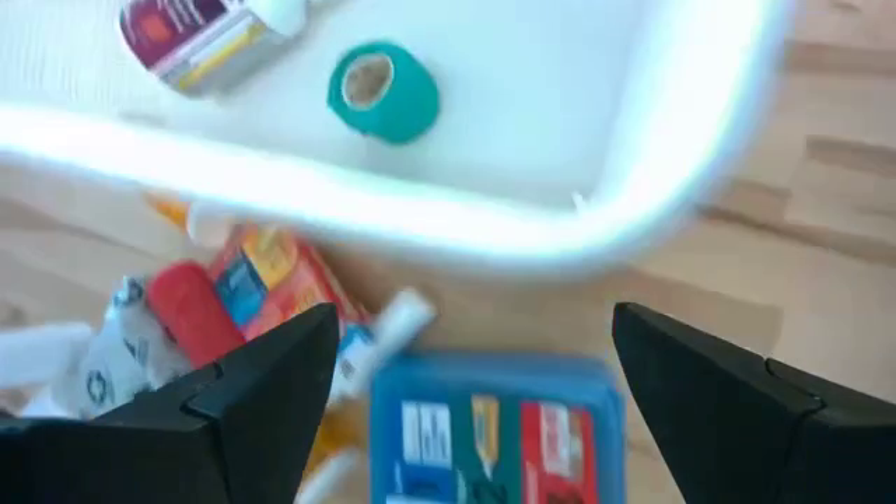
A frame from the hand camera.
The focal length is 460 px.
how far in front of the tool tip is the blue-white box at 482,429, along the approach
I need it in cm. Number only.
9.4
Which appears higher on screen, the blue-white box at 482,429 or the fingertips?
the fingertips
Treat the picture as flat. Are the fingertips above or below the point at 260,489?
above
